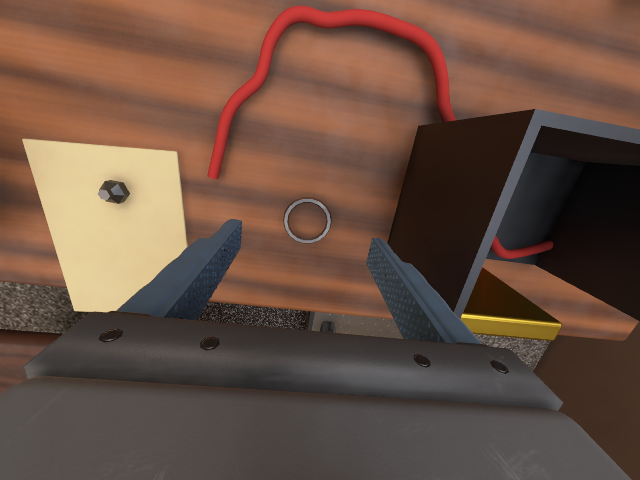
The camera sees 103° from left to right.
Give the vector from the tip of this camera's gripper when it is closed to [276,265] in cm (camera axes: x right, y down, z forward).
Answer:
(-3.7, 2.6, 7.4)

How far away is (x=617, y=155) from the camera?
175 millimetres

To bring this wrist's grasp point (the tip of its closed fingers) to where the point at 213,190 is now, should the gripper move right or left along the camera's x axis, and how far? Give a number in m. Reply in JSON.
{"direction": "left", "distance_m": 0.093}

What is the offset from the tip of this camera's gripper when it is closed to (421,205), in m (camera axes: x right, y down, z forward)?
(0.095, -0.031, 0.005)

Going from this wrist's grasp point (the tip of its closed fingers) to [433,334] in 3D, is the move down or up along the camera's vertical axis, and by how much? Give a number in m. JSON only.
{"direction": "down", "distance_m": 0.038}

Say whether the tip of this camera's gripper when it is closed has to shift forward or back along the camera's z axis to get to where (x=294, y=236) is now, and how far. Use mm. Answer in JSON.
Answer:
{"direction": "forward", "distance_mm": 56}

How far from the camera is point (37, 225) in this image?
0.827ft

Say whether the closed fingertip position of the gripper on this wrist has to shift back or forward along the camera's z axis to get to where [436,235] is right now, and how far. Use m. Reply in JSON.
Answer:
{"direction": "back", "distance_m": 0.023}

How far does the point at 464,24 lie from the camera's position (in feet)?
0.70

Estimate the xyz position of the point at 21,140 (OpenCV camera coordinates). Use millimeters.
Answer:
(-262, -87, 225)

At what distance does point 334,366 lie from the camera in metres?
0.07

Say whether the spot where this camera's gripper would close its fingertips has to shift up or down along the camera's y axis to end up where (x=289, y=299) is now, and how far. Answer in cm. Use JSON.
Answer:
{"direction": "down", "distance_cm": 6.7}

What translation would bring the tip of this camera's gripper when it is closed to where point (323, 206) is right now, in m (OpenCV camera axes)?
(0.014, -0.035, 0.046)

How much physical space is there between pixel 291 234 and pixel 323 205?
0.04 metres

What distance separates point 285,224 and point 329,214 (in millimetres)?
45

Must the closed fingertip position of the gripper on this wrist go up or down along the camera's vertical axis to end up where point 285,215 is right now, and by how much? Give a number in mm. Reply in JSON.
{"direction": "up", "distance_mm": 27}

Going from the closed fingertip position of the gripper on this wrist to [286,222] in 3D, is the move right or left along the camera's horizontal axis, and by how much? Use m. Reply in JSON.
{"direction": "left", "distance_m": 0.023}

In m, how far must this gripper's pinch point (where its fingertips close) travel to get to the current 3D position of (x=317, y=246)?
0.07

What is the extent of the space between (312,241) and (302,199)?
45mm

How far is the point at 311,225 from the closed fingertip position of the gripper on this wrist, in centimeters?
6.2
